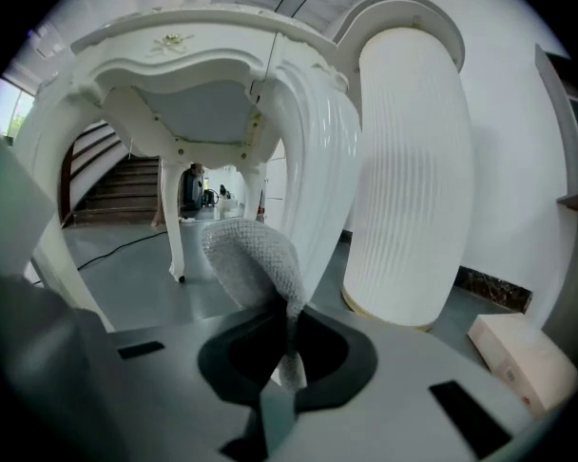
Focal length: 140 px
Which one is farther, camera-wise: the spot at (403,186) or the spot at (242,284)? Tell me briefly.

Probably the spot at (403,186).

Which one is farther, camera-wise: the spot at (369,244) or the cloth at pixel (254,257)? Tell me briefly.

Probably the spot at (369,244).

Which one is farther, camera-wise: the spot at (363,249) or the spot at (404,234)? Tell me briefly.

Probably the spot at (363,249).

